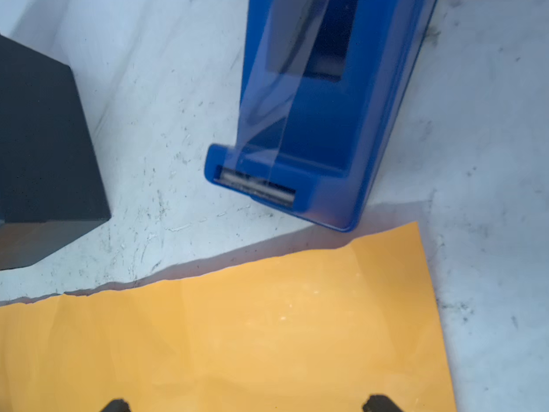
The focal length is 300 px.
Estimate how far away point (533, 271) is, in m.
0.120
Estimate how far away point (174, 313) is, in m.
0.210
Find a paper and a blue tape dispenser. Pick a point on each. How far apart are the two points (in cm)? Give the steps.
Paper: at (246, 358), depth ≈ 18.5 cm
Blue tape dispenser: at (334, 41), depth ≈ 9.8 cm
Difference across the image ≈ 13.3 cm
Depth difference = 18.5 − 9.8 = 8.7 cm
Straight-line distance = √(difference across the image² + depth difference²) = √(13.3² + 8.7²) = 15.9 cm
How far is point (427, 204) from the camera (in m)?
0.135
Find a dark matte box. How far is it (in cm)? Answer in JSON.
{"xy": [2, 182], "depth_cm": 17.4}
